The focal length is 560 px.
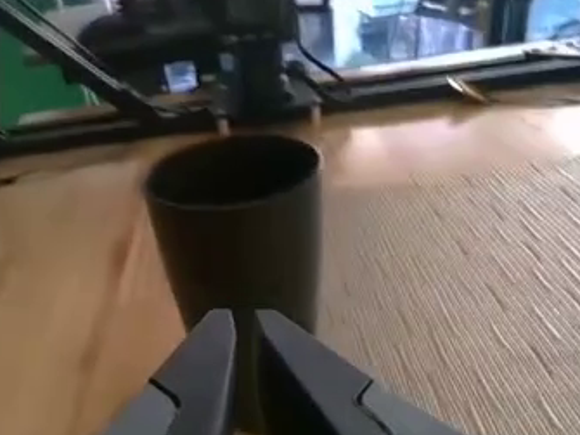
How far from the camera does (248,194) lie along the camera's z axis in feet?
0.869

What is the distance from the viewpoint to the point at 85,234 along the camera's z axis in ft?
1.498

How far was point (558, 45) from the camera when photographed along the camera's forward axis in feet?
2.477

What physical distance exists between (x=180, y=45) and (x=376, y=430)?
3.079ft

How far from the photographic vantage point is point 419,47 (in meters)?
3.089

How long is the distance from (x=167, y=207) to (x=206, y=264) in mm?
27

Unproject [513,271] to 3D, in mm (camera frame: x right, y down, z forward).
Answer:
(135, 34, 374)

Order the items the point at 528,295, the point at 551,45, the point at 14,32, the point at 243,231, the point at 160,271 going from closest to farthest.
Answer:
the point at 243,231, the point at 528,295, the point at 160,271, the point at 14,32, the point at 551,45

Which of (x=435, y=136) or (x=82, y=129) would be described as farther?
(x=82, y=129)

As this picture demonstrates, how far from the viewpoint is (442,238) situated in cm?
41.5

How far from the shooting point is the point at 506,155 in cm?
53.0

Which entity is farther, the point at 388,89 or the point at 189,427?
the point at 388,89

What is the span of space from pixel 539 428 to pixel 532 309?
0.089 m

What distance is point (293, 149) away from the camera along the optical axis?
0.822 ft

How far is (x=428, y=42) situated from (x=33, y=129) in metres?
2.669

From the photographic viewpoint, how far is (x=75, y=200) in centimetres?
52.3

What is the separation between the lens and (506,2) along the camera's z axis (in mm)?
2551

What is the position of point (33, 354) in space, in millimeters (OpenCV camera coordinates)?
(-158, 84, 324)

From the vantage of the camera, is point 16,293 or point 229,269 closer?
point 229,269

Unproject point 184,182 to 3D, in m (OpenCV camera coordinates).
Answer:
(-0.048, -0.016, 0.252)

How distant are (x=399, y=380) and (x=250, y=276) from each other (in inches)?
4.70

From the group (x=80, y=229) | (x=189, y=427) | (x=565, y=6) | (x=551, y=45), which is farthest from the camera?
(x=565, y=6)

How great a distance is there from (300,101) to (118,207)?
0.844 ft
